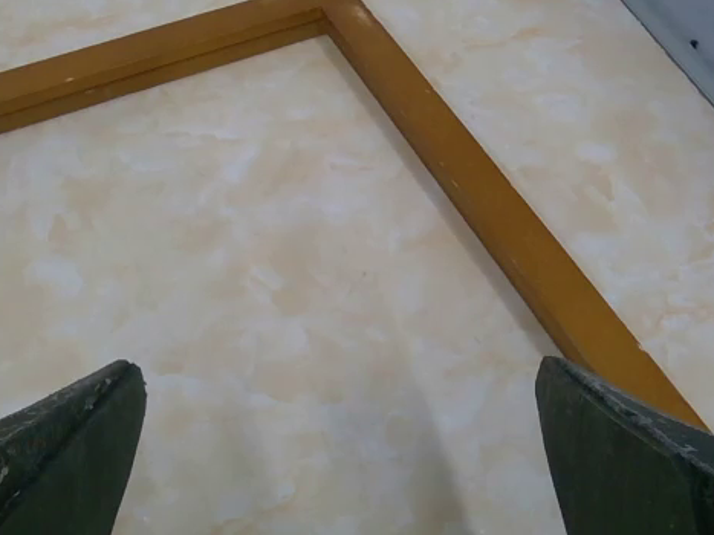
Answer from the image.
[INFO] the point at 416,500 camera depth: 0.205 metres
[INFO] farther of the point at 245,46 and the point at 8,349: The point at 245,46
[INFO] depth reading for the point at 519,152: 0.290 metres
[INFO] the point at 410,170 depth beyond the point at 52,436: 0.182 metres
[INFO] the point at 291,138 camera distance: 0.296 metres
[INFO] d(the point at 410,170, the point at 416,500): 0.139 metres
